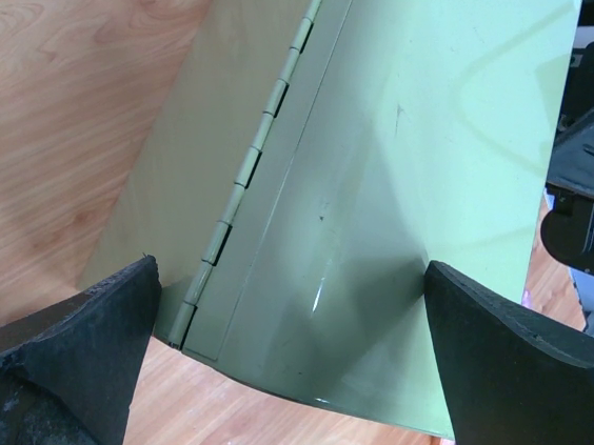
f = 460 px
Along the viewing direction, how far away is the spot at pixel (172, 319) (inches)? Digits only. 5.3
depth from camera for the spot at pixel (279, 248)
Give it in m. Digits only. 0.131
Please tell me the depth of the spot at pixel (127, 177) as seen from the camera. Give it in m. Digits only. 0.276
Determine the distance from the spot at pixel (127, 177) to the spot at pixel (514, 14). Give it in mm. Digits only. 221
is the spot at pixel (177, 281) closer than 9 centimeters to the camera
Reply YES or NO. NO.
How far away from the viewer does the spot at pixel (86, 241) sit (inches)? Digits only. 10.6
